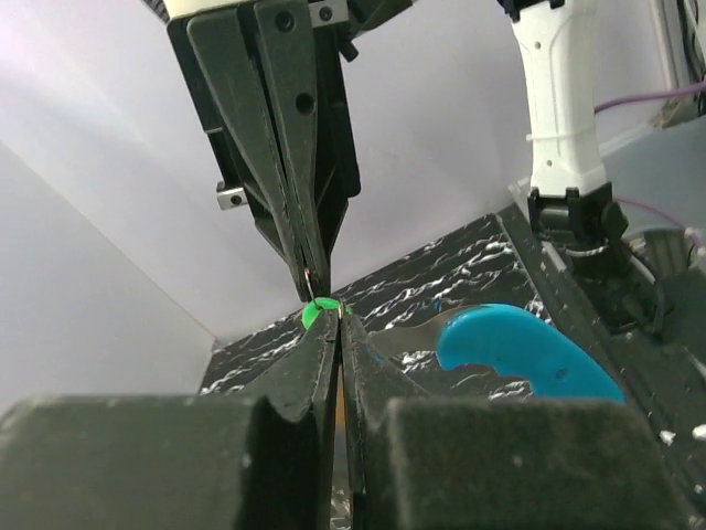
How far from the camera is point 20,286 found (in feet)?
2.319

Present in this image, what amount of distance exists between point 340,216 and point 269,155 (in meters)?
0.056

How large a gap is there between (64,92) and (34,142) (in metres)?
0.128

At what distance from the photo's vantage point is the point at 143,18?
635 mm

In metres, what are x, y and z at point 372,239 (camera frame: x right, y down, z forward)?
(0.055, -0.060, 0.877)

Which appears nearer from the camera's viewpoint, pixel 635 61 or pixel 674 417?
pixel 674 417

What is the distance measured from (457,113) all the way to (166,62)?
47.6 centimetres

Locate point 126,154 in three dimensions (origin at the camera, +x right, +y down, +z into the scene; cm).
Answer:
(-39.2, -20.5, 77.0)

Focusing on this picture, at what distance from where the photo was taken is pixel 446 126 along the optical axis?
73.6 cm

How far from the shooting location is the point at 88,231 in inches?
33.86

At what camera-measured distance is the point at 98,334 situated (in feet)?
2.614

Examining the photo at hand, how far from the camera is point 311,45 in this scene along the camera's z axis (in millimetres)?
178

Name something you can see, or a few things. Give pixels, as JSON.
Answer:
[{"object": "small thin ring", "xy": [310, 290]}]

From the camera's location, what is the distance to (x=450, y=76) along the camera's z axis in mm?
688

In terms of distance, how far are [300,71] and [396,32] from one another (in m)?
0.555

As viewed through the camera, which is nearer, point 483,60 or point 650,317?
point 650,317

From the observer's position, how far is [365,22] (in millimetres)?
278

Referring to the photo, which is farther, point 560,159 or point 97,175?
point 97,175
